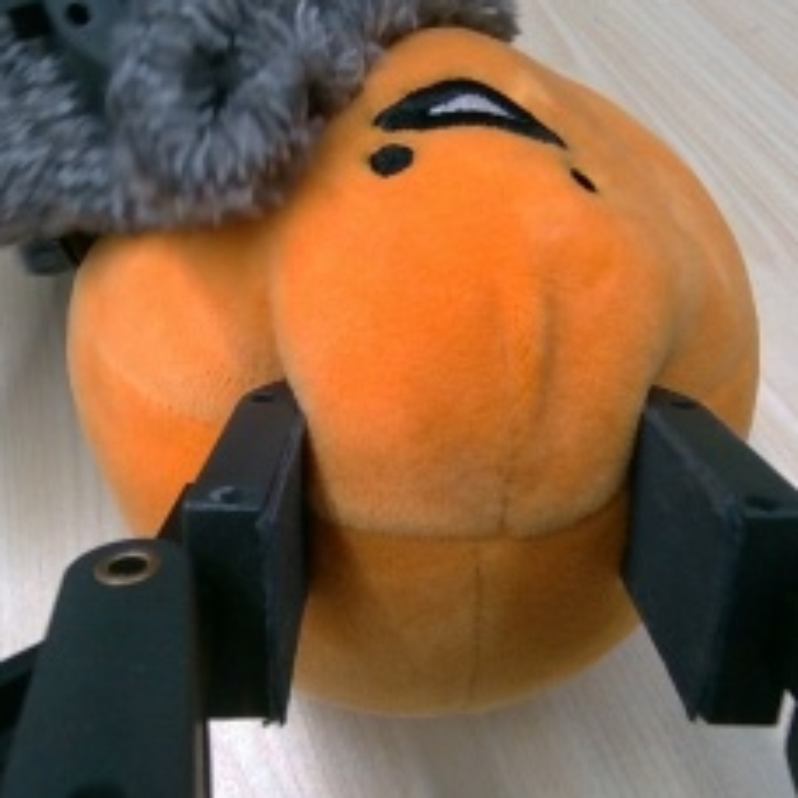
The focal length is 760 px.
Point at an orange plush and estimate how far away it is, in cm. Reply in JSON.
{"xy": [488, 278], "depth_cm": 7.7}
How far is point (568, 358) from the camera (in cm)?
7.9
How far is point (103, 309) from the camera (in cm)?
9.8
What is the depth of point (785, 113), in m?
0.268
